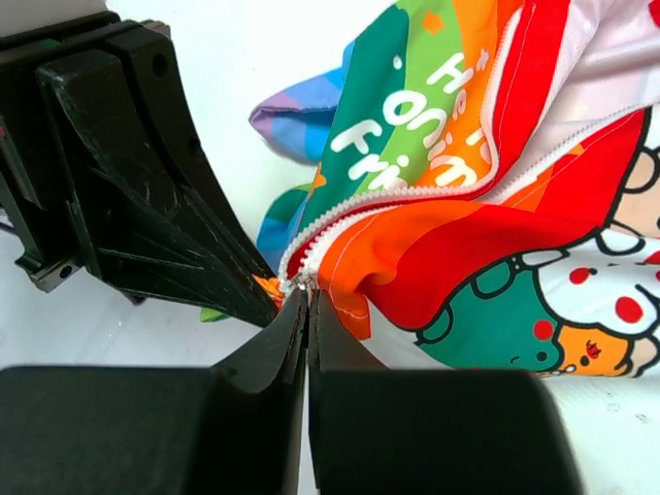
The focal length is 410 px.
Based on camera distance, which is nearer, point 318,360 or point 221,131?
point 318,360

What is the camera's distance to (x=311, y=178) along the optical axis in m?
0.376

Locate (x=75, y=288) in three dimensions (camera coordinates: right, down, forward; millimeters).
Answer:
(-342, 46, 537)

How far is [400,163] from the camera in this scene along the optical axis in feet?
0.744

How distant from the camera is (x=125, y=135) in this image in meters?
0.137

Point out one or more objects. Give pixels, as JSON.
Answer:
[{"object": "white teeth", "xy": [413, 193]}, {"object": "small metal zipper slider", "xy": [301, 279]}]

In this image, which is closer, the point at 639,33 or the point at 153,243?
the point at 153,243

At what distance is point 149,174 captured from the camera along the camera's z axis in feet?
0.480

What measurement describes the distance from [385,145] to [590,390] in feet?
0.671

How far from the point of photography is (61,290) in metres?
0.554

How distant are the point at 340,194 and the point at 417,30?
0.116m

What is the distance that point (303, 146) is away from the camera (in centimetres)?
35.9

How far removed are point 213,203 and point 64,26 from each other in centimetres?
7.6

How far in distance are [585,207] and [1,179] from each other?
27.7cm

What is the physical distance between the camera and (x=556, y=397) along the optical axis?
0.266 meters

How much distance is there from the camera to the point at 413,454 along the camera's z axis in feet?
0.098

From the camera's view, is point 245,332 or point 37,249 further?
point 245,332

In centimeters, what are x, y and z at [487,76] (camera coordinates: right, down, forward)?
(9.6, -10.8, 24.5)
